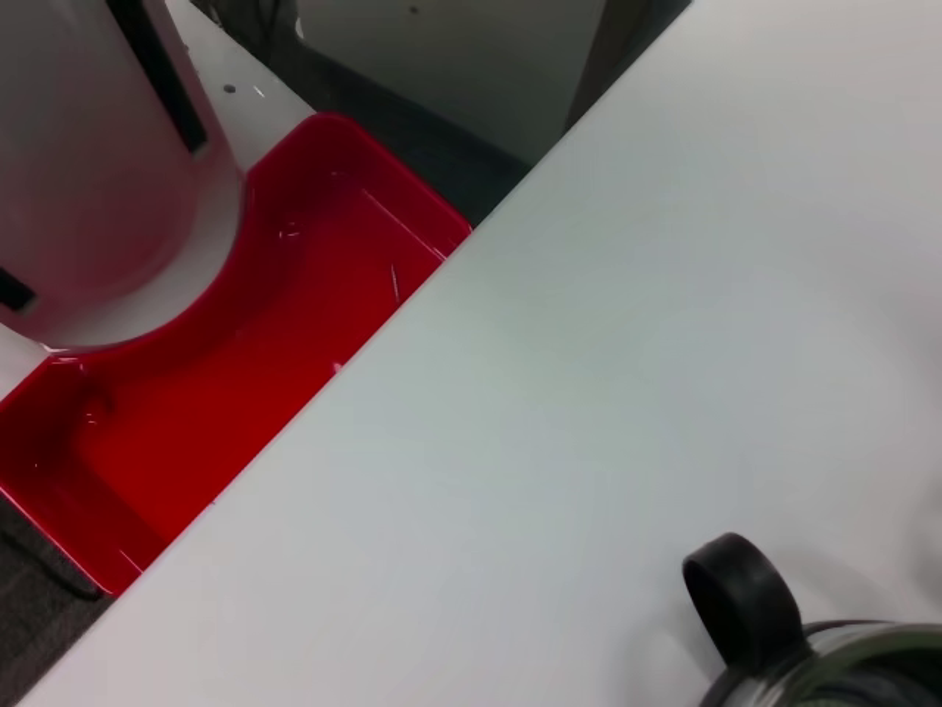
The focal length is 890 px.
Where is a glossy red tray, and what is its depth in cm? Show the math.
Position in the image: (222, 399)
Opposite edges: (35, 524), (394, 158)
Size in the image = √((394 - 35)² + (524 - 158)²) = 513 px
Physical size ≈ 36.9 cm
Distance = focal length × physical size / size in the image = 890 × 36.9 / 513 = 64.0 cm
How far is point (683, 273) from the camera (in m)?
0.222
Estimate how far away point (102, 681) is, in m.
0.191
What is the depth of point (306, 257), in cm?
73.3
